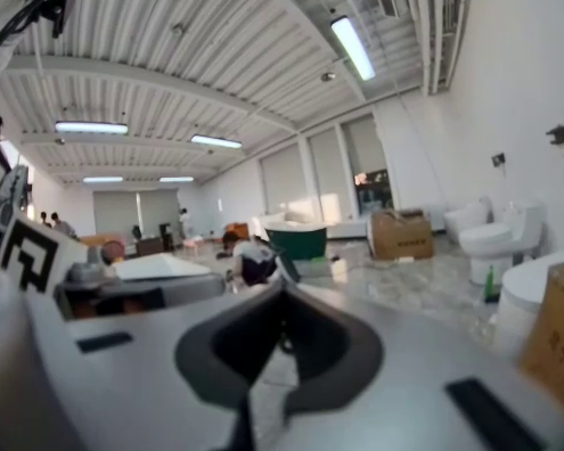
The camera sees pixel 368,73 at a depth of 165cm.
Pixel 406,88 appears at a camera distance of 207cm.
Pixel 357,128 has a depth from the camera of 315cm.
From the viewpoint of this photo, pixel 323,132 is 363cm away.
In camera coordinates, pixel 198,145 has a depth of 376cm.
Checking pixel 432,183 against pixel 250,260, the one with less depth is pixel 250,260.
distance from pixel 432,183 to pixel 323,132 is roughly 259cm
